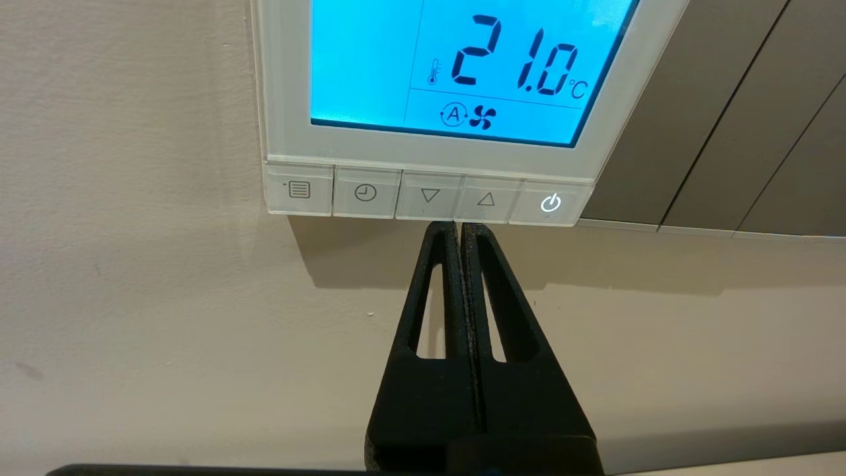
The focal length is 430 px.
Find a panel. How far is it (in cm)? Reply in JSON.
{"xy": [285, 79], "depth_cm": 9.1}
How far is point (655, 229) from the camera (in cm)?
13.8
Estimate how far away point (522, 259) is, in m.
0.158
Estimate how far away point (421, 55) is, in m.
0.092
